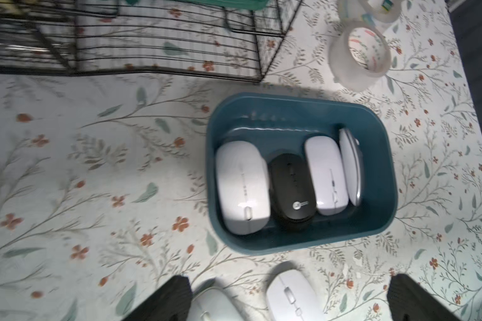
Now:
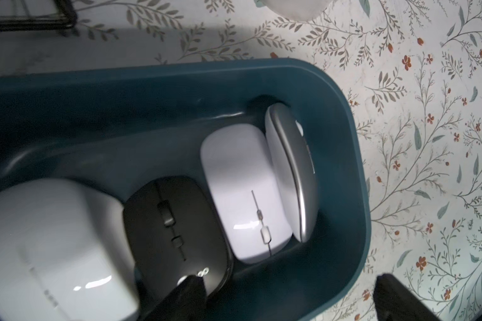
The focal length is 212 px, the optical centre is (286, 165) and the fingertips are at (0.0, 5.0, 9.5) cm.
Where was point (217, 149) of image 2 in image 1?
[313, 145]
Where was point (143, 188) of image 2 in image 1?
[278, 156]
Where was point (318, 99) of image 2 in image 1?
[369, 127]
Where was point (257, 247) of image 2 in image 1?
[329, 204]
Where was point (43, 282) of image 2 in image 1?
[245, 181]
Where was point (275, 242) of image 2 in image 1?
[338, 204]
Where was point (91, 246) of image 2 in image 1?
[262, 174]
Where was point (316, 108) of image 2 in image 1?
[368, 133]
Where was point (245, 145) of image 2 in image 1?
[327, 147]
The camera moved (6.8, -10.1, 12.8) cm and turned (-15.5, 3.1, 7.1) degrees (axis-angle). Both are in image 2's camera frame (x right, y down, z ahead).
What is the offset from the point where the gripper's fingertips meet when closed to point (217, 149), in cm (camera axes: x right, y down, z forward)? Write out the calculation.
Match in image 1: (313, 145)
Lens distortion: small
With the camera's turn undone = (313, 145) rotated by (15.5, -3.1, -7.1) degrees = (296, 82)
Shift in x = 296 - 217 = 79 px
Pixels from centre = 296 - 286 = 10 px
Depth = (focal length * move right - pixels from centre * move ahead) / shift = (212 * 6.8 - 10 * 12.8) / 79 = (1441.6 - 128) / 79 = 1313.6 / 79 = 16.6 cm
Right of the camera = (x - centre x) * depth / focal length = (217 - 286) * 16.6 / 212 = -5.4 cm
Down from the camera = (y - centre y) * depth / focal length = (149 - 165) * 16.6 / 212 = -1.3 cm
From the fingertips = (right, down, depth) - fingertips = (-5.4, -1.3, 16.6) - (0.0, 5.0, 9.5) = (-5.4, -6.3, 7.1) cm
If I closed now, would that point be between the fingertips? no
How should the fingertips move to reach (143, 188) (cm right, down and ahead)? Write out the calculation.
Match in image 1: (278, 156)
Lens distortion: small
With the camera's turn undone = (278, 156) rotated by (15.5, -3.1, -7.1) degrees = (261, 98)
Shift in x = 261 - 143 = 118 px
Pixels from centre = 261 - 286 = -25 px
Depth = (focal length * move right - pixels from centre * move ahead) / shift = (212 * 6.8 - (-25) * 12.8) / 118 = (1441.6 - (-320)) / 118 = 1761.6 / 118 = 14.9 cm
Right of the camera = (x - centre x) * depth / focal length = (143 - 286) * 14.9 / 212 = -10.1 cm
Down from the camera = (y - centre y) * depth / focal length = (188 - 165) * 14.9 / 212 = 1.6 cm
From the fingertips = (right, down, depth) - fingertips = (-10.1, 1.6, 14.9) - (0.0, 5.0, 9.5) = (-10.1, -3.4, 5.4) cm
If I closed now, would that point be between the fingertips? no
